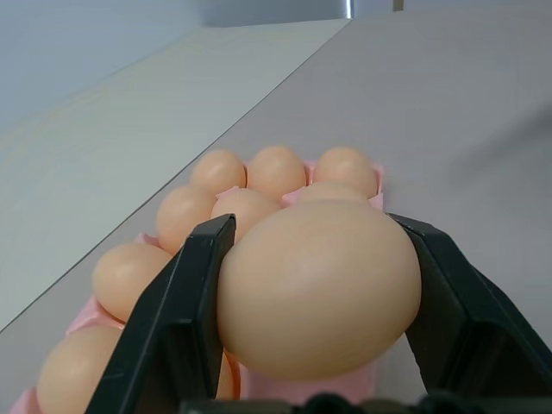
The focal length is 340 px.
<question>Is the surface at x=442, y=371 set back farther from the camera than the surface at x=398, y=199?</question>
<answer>nope</answer>
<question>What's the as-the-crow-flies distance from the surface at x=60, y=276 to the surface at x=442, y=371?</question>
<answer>24.9 cm</answer>
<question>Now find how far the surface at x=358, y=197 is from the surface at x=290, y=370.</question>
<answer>10.1 cm</answer>
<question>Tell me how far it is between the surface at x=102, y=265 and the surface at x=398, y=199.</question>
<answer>18.3 cm</answer>
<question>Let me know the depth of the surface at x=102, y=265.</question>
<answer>16.1 cm</answer>
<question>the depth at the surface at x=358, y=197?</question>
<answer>15.5 cm</answer>
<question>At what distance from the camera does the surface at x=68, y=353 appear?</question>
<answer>12.6 cm</answer>
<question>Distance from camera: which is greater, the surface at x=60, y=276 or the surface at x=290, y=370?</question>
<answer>the surface at x=60, y=276</answer>
